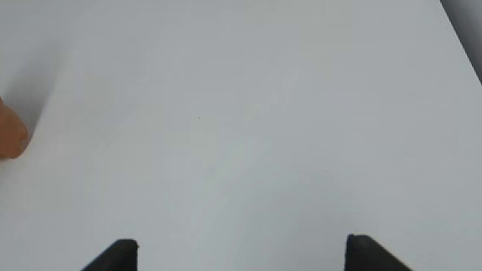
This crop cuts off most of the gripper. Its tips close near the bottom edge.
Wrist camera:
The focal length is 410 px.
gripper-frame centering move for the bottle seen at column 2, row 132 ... left: 8.9 inches, then down: 1.9 inches
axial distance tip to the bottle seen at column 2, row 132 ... 11.4 inches
